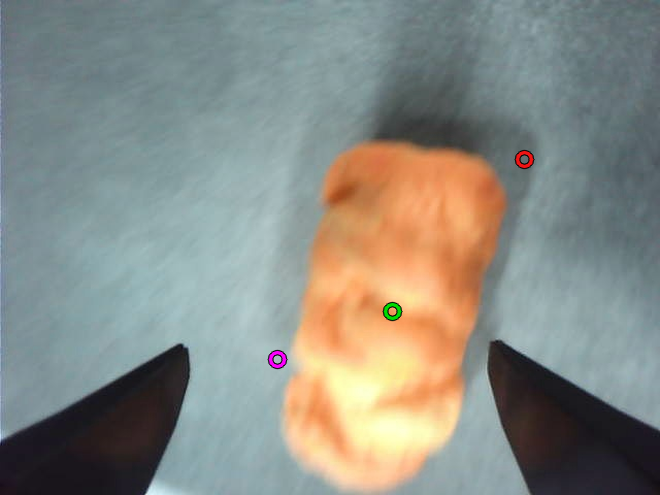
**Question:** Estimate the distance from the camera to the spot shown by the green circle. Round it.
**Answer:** 0.13 metres

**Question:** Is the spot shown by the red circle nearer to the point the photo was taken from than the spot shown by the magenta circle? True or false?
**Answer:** True

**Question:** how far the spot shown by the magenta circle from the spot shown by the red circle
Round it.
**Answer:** 0.12 metres

